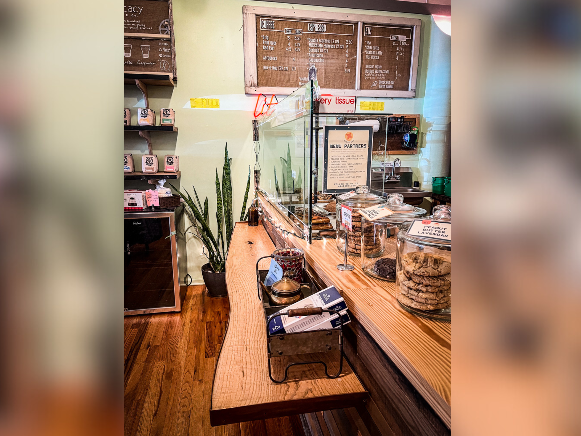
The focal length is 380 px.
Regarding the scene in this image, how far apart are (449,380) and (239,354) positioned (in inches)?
27.9

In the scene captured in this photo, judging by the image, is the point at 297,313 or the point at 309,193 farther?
the point at 309,193

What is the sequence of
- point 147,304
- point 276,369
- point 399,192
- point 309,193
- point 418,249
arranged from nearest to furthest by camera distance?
point 418,249 < point 276,369 < point 309,193 < point 147,304 < point 399,192

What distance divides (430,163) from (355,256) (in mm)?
3073

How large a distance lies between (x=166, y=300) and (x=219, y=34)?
2535 millimetres

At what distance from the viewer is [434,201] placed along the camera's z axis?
402 centimetres

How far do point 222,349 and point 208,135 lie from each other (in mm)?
2837

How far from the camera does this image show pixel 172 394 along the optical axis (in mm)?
2274

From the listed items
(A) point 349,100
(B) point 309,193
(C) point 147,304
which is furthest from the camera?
(C) point 147,304

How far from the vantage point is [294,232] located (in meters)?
2.04

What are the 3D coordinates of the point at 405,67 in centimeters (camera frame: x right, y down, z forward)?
(120, -156, 397)

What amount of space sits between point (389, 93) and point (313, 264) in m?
3.00

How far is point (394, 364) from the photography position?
3.01ft

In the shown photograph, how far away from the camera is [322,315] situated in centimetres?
116

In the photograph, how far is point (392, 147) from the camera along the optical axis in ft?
13.6

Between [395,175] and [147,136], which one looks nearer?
[147,136]

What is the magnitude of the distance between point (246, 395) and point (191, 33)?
347 centimetres

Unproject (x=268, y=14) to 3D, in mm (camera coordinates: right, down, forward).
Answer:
(-209, -1924, 3604)

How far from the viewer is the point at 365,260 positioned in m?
1.42

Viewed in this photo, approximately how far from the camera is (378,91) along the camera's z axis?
3958 millimetres

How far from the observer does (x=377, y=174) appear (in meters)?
3.81

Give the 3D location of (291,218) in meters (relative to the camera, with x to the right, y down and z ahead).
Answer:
(0.01, 0.00, 2.23)

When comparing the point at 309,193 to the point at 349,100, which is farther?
the point at 349,100
